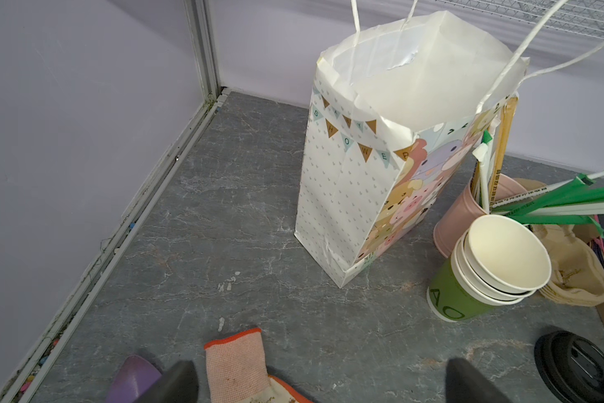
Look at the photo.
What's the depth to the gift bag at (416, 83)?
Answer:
~392 mm
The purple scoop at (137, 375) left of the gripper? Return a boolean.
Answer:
True
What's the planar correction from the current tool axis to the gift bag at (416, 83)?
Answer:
144 mm to the right / 70 mm up
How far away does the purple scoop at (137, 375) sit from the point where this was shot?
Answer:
~312 mm
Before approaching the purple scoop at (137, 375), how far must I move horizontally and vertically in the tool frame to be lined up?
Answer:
197 mm to the left / 198 mm down
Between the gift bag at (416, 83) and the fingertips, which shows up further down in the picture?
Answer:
The fingertips
